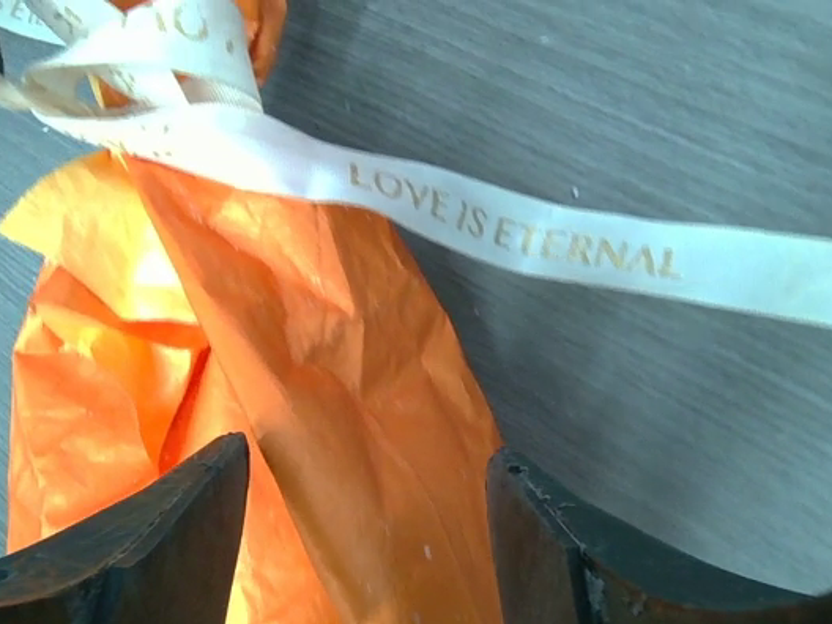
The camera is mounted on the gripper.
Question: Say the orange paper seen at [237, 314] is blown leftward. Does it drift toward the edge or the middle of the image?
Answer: the edge

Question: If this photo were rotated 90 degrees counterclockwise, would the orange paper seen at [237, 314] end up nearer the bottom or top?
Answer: bottom

